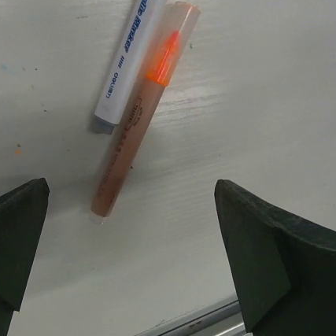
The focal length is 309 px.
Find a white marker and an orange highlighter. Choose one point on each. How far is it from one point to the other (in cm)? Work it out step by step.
White marker: pixel (133, 45), depth ≈ 14.0 cm
Orange highlighter: pixel (141, 112), depth ≈ 15.3 cm
Gap in the image plane ≈ 2.9 cm
Depth gap = 15.3 - 14.0 = 1.3 cm
Straight-line distance = √(gap in the image plane² + depth gap²) = √(2.9² + 1.3²) = 3.2 cm
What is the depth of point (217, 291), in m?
0.24
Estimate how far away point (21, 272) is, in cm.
11.8
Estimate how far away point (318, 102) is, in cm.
20.3
